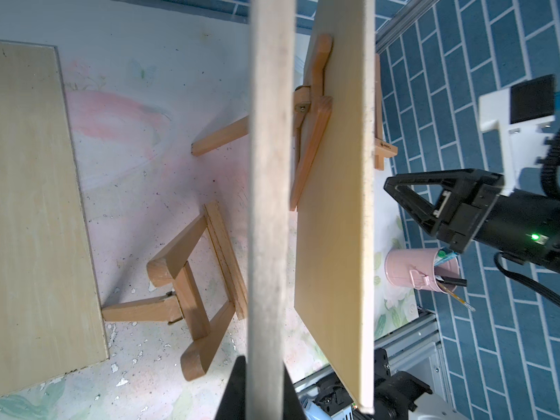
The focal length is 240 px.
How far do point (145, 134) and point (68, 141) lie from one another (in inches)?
4.24

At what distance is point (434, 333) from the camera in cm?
68.6

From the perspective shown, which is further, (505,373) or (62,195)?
(505,373)

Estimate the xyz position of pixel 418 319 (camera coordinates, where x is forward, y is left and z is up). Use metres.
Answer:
(0.678, -0.384, -0.288)

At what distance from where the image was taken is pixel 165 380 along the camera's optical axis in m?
0.35

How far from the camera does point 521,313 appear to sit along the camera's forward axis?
21.26 inches

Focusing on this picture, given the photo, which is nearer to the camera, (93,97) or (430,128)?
(93,97)

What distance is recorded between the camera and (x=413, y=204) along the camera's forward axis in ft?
0.99

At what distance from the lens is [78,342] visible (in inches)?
11.92

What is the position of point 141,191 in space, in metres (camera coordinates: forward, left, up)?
(0.376, 0.232, 0.028)

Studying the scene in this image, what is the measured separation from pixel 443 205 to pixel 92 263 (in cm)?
46.3

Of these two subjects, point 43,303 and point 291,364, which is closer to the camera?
point 43,303

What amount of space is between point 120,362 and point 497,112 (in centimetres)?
54.2

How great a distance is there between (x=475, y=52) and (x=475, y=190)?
1.632 ft

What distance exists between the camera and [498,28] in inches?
21.18

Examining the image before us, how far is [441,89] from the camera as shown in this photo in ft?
2.07

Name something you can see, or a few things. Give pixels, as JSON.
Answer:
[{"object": "small wooden easel", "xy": [199, 277]}]

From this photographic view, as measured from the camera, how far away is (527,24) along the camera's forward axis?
0.51 meters
